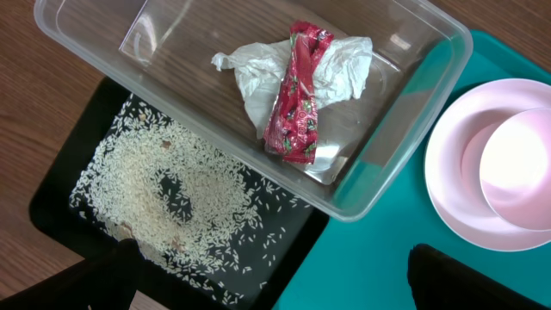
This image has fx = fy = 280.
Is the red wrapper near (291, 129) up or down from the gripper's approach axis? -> Down.
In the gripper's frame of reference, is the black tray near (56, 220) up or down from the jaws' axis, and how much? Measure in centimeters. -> Down: 12.7 cm.
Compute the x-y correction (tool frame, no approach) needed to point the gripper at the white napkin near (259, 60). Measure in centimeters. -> Left: 1.6 cm / up: 3.8 cm.
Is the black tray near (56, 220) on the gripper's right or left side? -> Left.
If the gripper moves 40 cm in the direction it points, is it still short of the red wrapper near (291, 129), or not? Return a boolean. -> False
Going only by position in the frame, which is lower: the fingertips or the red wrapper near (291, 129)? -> The fingertips.
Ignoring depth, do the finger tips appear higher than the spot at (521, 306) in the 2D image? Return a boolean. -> True.
